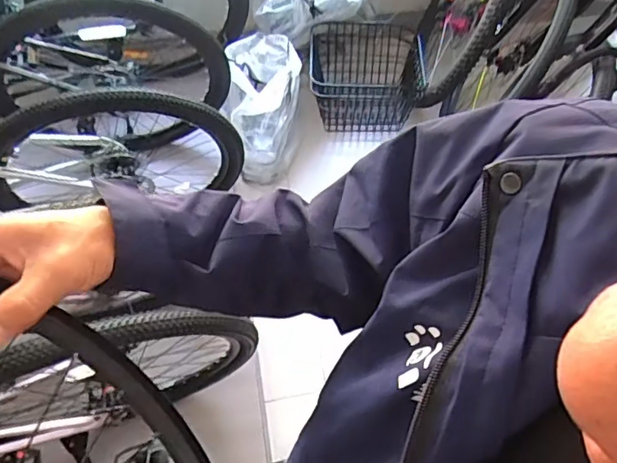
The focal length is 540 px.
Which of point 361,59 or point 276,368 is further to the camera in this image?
point 361,59

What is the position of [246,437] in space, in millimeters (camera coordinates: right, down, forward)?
(-154, 511, 1359)

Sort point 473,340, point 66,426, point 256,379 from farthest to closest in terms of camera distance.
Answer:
1. point 256,379
2. point 66,426
3. point 473,340

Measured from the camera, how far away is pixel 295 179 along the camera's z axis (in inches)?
76.20

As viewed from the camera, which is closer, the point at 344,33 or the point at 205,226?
the point at 205,226

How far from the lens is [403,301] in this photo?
0.336m

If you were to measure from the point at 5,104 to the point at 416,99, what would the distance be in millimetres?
1212

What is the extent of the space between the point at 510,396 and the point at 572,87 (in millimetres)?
1350

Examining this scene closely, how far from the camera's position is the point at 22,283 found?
1.169 feet

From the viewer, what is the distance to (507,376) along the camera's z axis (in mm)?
251

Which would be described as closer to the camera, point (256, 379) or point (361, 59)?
point (256, 379)

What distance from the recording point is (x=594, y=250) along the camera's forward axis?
9.07 inches

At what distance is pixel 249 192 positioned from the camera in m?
1.877

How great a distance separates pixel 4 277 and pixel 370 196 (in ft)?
0.892

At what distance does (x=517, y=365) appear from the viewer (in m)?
0.249

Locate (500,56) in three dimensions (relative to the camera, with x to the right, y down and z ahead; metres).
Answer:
(0.573, -0.524, 1.587)

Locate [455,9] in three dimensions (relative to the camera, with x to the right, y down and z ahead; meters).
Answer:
(0.462, -0.700, 1.674)

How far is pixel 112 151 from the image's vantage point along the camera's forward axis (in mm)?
1371

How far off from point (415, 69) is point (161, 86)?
0.849 meters

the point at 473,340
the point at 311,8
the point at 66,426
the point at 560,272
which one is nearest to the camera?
the point at 560,272

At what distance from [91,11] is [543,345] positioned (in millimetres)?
1335

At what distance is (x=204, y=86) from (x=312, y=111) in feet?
1.308

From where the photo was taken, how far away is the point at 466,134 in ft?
1.117
